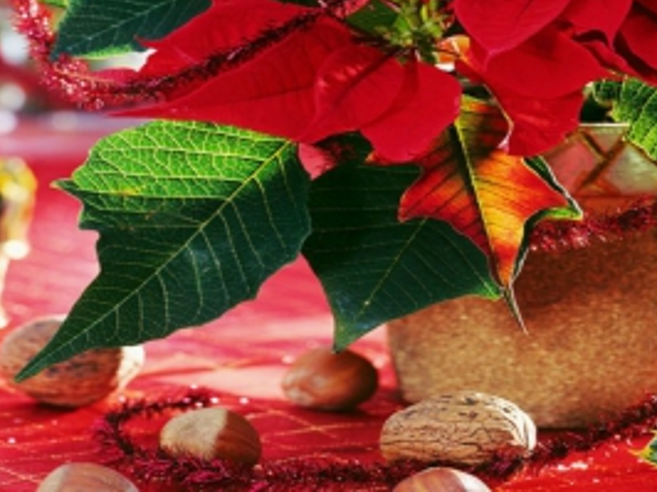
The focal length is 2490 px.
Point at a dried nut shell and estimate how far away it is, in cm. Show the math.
Location: (458, 428)
Opposite edges: (381, 436), (534, 426)
Apparent span = sqrt((534 - 381)^2 + (436 - 426)^2) = 153 px
Actual span ≈ 4.4 cm
Depth = focal length * actual span / apparent span = 2490 * 4.4 / 153 = 71.6 cm
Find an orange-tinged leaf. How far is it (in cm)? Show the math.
Location: (480, 189)
Opposite edges: (448, 129), (512, 280)
Apparent span = sqrt((512 - 448)^2 + (280 - 129)^2) = 164 px
Actual span ≈ 4.6 cm
Depth = focal length * actual span / apparent span = 2490 * 4.6 / 164 = 69.8 cm
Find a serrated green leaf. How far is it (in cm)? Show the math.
Location: (179, 231)
Opposite edges: (23, 372), (287, 142)
Apparent span = sqrt((287 - 23)^2 + (372 - 142)^2) = 350 px
Actual span ≈ 9.9 cm
Depth = focal length * actual span / apparent span = 2490 * 9.9 / 350 = 70.4 cm
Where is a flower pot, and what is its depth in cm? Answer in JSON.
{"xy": [596, 307], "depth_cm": 76.5}
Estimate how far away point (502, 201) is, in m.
0.70
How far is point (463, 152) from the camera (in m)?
0.71
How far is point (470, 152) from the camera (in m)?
0.71
